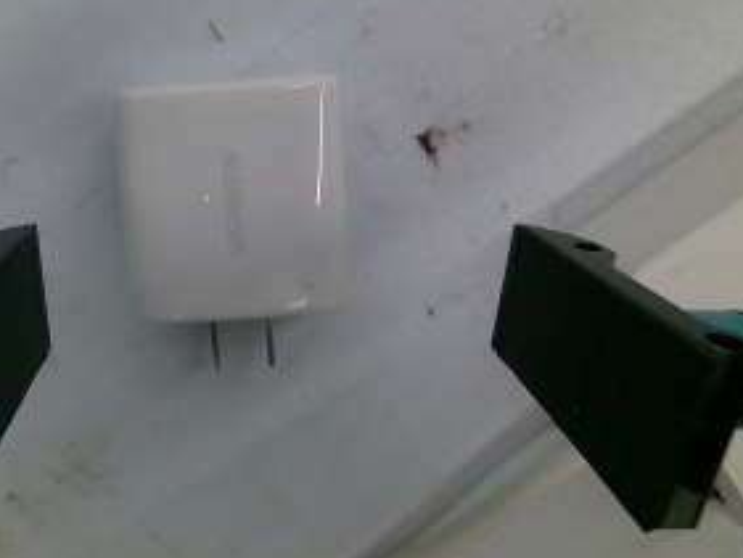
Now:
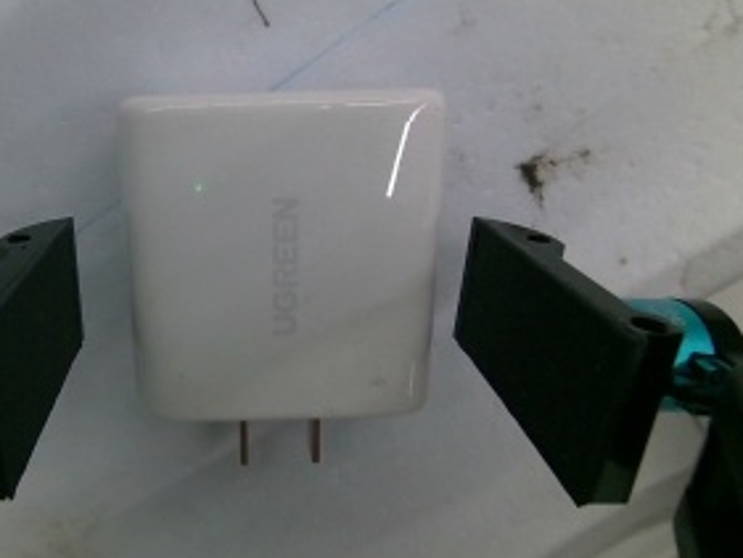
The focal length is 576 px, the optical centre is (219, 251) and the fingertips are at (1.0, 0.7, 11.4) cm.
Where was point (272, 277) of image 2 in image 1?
[224, 211]
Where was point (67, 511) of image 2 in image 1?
[81, 431]
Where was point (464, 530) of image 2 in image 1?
[401, 435]
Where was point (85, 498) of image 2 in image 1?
[95, 420]
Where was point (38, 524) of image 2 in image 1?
[58, 445]
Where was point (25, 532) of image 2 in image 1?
[47, 453]
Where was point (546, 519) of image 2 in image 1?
[465, 426]
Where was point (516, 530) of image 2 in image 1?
[445, 434]
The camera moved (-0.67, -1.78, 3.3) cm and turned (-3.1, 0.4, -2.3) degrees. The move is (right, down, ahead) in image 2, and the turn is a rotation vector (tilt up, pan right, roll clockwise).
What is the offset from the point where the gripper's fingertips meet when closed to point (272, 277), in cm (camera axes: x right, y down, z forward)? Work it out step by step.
In image 1: (224, 211)
Lens distortion: small
Without the rotation = (224, 211) rotated by (3.1, -0.4, 2.3) degrees = (222, 180)
Disparity in y = 180 − 277 = -97 px
Pixels from centre = 180 − 251 = -71 px
Depth = (focal length × move down − pixels from centre × move ahead) / disparity = (576 × (-1.78) − (-71) × 3.3) / (-97) = (-1025.28 − (-234.3)) / (-97) = -790.98 / (-97) = 8.2 cm
Right of the camera = (x − centre x) × depth / focal length = (272 − 219) × 8.2 / 576 = 0.8 cm
Down from the camera = (y − centre y) × depth / focal length = (277 − 251) × 8.2 / 576 = 0.4 cm
From the fingertips = (right, down, depth) − fingertips = (0.8, 0.4, 8.2) − (1.0, 0.7, 11.4) = (-0.2, -0.3, -3.2) cm
Is that point where the fingertips would close? maybe
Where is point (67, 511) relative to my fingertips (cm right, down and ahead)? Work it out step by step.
In image 1: (81, 431)
Lens distortion: small
Without the rotation = (81, 431) rotated by (3.1, -0.4, 2.3) degrees = (72, 392)
Disparity in y = 392 − 511 = -119 px
Pixels from centre = 392 − 251 = 141 px
Depth = (focal length × move down − pixels from centre × move ahead) / disparity = (576 × (-1.78) − 141 × 3.3) / (-119) = (-1025.28 − 465.3) / (-119) = -1490.58 / (-119) = 12.5 cm
Right of the camera = (x − centre x) × depth / focal length = (67 − 219) × 12.5 / 576 = -3.3 cm
Down from the camera = (y − centre y) × depth / focal length = (511 − 251) × 12.5 / 576 = 5.6 cm
From the fingertips = (right, down, depth) − fingertips = (-3.3, 5.6, 12.5) − (1.0, 0.7, 11.4) = (-4.3, 4.9, 1.1) cm
Is that point where the fingertips would close? no
